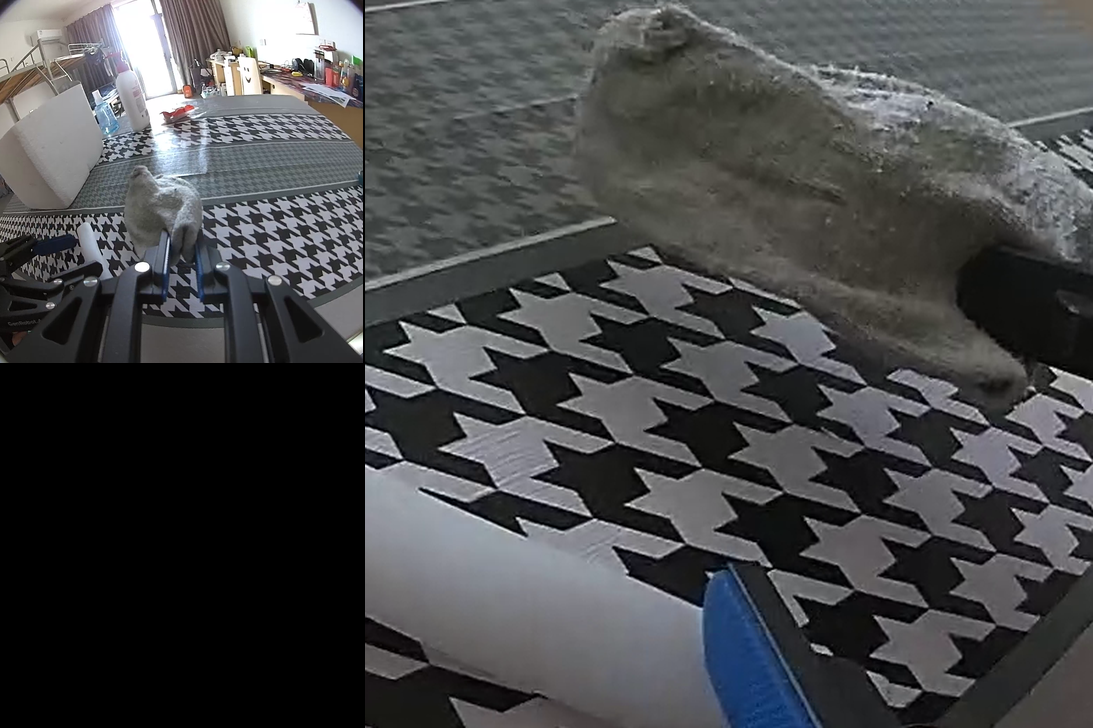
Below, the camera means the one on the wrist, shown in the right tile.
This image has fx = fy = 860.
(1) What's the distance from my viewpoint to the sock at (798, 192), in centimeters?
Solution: Maybe 15.1 centimeters.
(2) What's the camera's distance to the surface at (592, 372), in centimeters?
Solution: Approximately 16.4 centimeters.
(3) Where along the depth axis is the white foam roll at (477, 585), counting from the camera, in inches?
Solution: That's 4.7 inches.
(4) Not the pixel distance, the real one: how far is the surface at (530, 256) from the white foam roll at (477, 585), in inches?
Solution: Somewhere around 3.2 inches.
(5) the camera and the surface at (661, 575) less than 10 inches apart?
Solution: Yes
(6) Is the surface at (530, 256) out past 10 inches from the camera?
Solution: No
